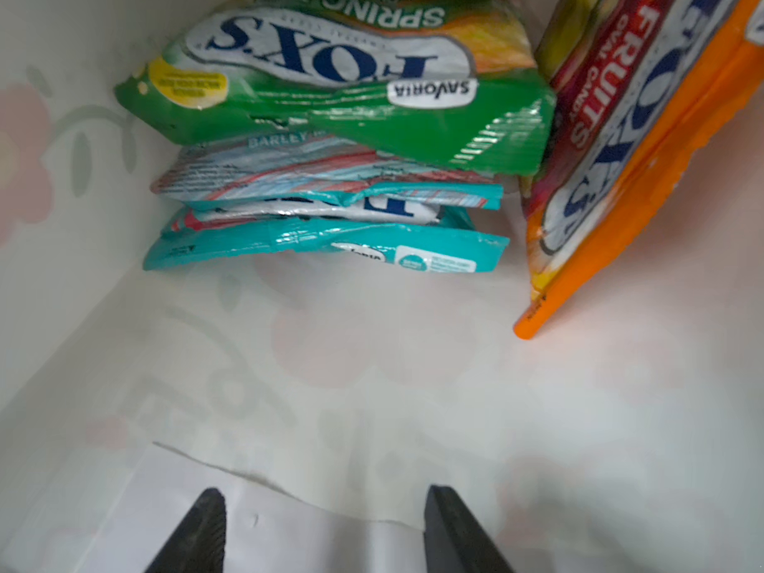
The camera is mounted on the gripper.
- A guess about which side of the orange snack packet at 675,24 the green packet at 414,76 is on turned out correct. Which side was guessed, right or left?
[a] left
[b] right
- a
- If you widened the canvas to add room next to the green packet at 414,76 on the side away from the orange snack packet at 675,24, which edge would you extend, left or right?
[a] left
[b] right
- a
